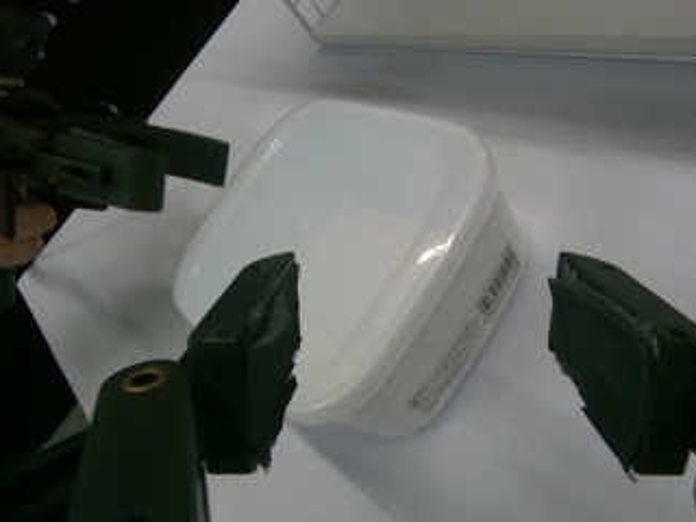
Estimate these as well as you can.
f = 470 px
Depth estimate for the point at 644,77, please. 199mm
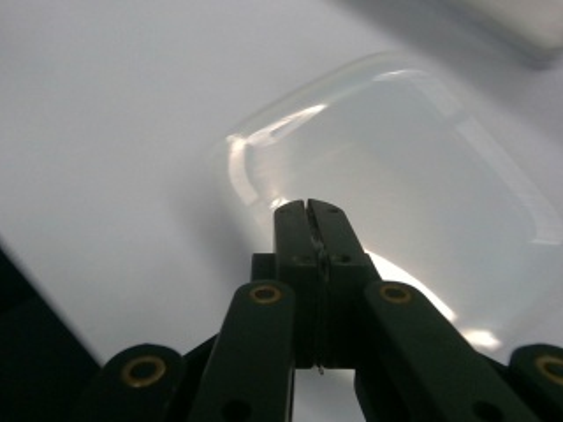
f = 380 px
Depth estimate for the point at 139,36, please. 263mm
